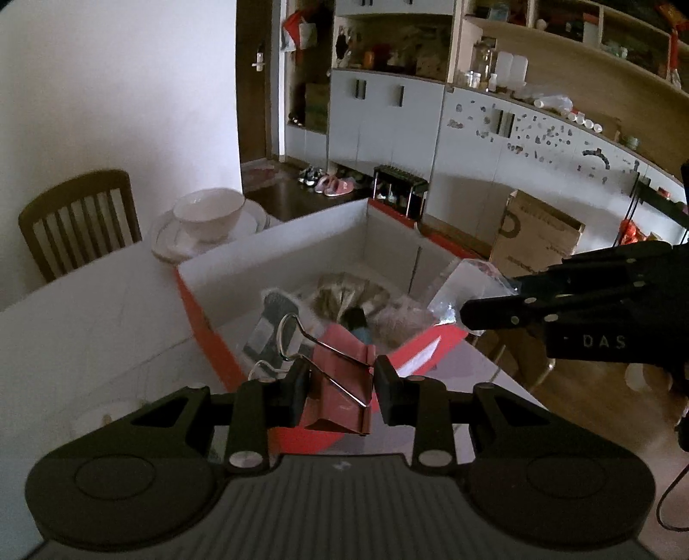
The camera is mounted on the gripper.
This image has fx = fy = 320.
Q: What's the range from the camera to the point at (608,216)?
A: 1.234 meters
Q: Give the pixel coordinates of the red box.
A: (203,319)
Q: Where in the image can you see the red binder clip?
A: (340,379)
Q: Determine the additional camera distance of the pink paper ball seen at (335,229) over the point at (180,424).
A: not in frame
